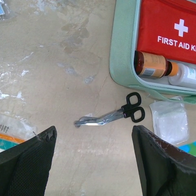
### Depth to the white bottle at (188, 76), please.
About 33.6 cm

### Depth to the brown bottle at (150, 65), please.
About 30.5 cm

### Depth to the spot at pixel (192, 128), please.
About 42.0 cm

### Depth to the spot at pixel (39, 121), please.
About 30.1 cm

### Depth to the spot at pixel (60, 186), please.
About 31.9 cm

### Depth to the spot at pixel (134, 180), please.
About 36.9 cm

